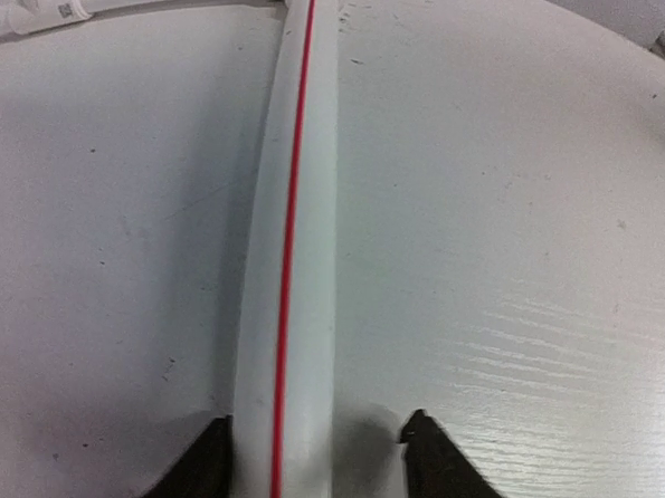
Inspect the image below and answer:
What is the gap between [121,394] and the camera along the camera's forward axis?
100mm

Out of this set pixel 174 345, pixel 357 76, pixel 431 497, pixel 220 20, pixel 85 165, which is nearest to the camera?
pixel 431 497

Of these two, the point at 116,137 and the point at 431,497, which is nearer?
the point at 431,497

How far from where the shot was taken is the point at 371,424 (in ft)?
0.336

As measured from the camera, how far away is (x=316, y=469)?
0.080m

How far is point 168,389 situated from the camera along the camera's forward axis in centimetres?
10.3

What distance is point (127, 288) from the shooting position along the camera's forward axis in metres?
0.116

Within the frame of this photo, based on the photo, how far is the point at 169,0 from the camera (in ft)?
0.656

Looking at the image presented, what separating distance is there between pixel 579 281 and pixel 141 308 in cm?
15.9

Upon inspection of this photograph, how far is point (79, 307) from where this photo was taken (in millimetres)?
111

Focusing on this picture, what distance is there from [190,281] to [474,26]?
0.219m

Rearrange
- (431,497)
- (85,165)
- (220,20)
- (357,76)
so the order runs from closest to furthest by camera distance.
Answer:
(431,497), (85,165), (357,76), (220,20)

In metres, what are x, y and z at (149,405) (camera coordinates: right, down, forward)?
(-0.055, 0.048, 0.100)

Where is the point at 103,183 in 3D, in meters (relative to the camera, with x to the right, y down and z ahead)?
(-0.093, -0.026, 0.134)

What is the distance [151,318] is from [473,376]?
104mm

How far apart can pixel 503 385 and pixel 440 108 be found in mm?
120

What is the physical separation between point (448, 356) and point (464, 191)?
0.065 meters

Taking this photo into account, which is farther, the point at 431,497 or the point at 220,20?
the point at 220,20

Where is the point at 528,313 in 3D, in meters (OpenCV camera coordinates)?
(0.068, 0.023, 0.120)

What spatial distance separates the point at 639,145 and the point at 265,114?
0.685ft

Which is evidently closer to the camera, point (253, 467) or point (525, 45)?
point (253, 467)

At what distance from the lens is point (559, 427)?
102 millimetres

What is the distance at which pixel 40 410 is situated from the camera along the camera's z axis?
9.4cm
